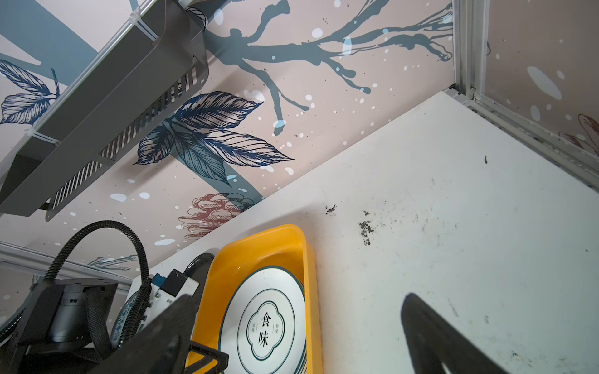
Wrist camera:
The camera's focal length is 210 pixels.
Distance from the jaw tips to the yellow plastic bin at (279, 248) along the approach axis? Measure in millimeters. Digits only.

297

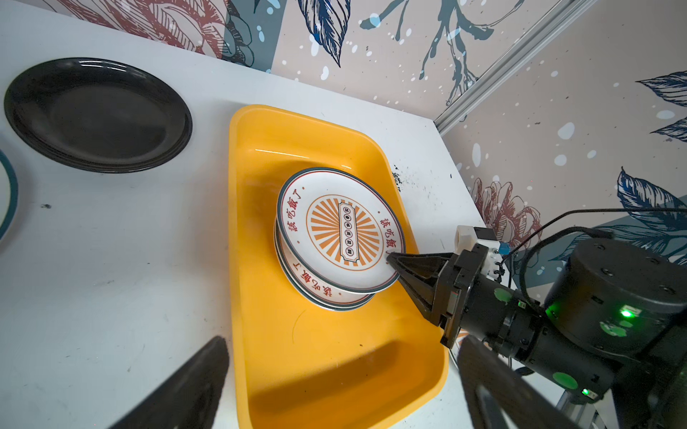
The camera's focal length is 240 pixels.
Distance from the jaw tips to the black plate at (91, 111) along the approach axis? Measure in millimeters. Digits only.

229

